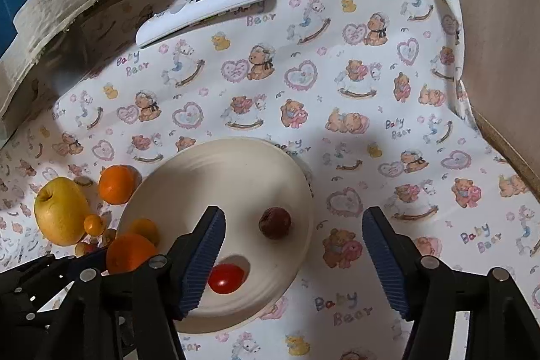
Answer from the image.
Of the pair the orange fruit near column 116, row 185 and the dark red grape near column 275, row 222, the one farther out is the orange fruit.
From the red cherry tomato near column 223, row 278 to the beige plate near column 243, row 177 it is 106 mm.
